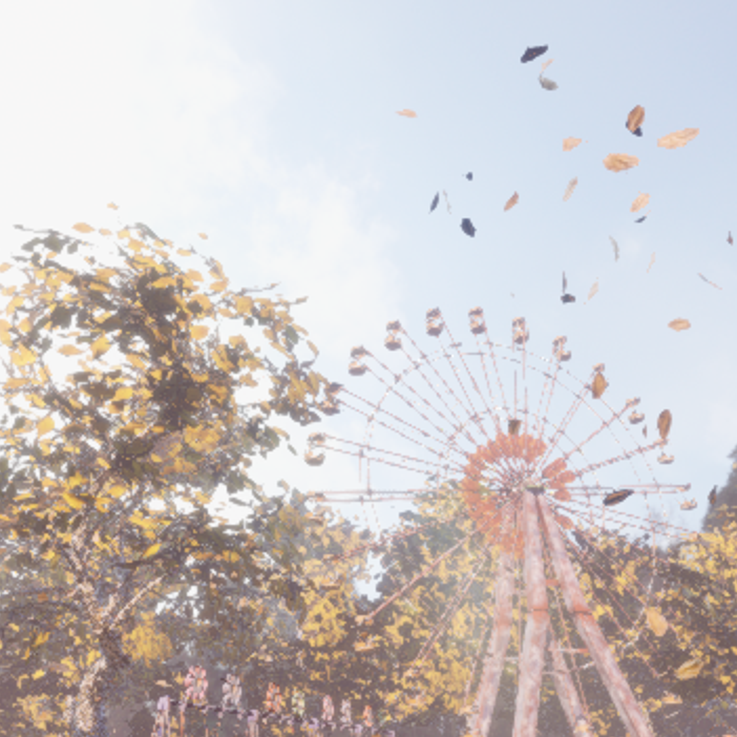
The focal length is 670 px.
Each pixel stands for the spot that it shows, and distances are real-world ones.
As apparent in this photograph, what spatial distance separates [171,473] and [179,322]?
12.1m

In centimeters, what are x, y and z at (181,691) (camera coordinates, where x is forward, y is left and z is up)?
(6715, 1907, -3344)

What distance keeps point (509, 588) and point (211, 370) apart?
39.6 meters

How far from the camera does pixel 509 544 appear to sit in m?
62.3

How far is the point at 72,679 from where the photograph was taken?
62266mm

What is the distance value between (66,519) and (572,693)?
49.2 meters

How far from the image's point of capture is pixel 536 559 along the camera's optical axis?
57887mm

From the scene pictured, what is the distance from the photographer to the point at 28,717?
59.4m

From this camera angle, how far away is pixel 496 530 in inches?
2468

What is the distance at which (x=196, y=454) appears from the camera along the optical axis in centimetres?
3543

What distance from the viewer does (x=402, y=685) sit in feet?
192

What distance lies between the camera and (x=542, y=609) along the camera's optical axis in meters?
54.8

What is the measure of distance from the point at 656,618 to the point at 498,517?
55804 mm

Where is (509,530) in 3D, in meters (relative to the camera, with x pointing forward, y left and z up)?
(63.21, -13.55, -15.85)

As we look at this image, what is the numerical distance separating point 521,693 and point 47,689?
43.5m

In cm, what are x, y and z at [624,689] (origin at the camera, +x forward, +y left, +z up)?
(5303, -2107, -2664)

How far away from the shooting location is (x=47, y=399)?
28.8 metres
